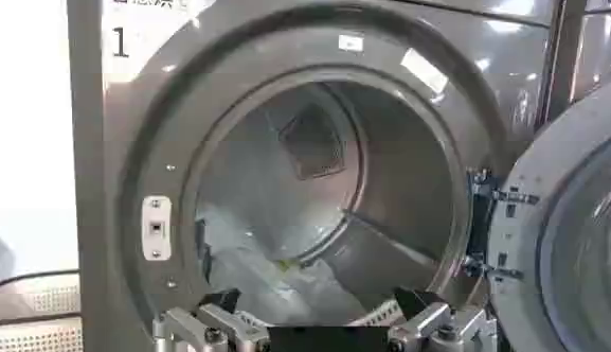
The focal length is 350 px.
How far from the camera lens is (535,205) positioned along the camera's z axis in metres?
0.239

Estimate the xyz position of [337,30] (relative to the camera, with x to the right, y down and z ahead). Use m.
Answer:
(0.019, -0.089, 0.217)

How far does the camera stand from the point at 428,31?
225mm

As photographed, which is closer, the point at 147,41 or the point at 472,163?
the point at 147,41

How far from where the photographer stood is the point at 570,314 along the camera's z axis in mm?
242

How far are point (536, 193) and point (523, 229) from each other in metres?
0.026

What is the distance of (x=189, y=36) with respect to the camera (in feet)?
0.616

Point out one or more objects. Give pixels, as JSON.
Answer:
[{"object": "clothes", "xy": [276, 289]}]

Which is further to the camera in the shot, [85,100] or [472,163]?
[472,163]

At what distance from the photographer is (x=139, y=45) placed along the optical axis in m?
0.183

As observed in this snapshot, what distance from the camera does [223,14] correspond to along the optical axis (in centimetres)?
19.1

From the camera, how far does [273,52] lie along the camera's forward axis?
20.8 cm

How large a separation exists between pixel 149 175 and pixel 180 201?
23mm

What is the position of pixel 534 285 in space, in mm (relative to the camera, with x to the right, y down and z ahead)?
(160, 77, 244)

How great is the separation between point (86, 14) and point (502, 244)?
289 mm

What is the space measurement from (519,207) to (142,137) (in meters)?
0.246

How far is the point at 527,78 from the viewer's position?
250mm
